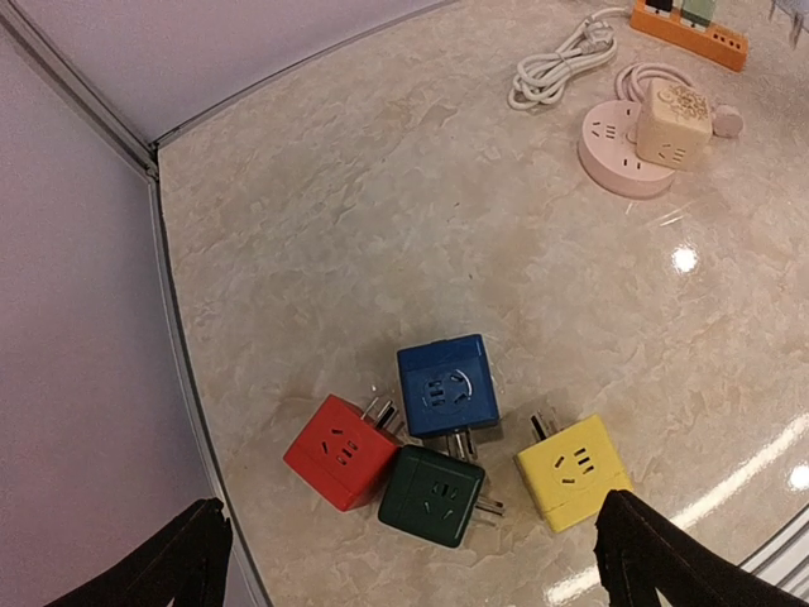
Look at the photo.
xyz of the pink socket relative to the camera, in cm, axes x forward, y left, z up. (35.6, -18.0, 13.1)
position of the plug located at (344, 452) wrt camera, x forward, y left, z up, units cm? (28.4, 4.1, -9.8)
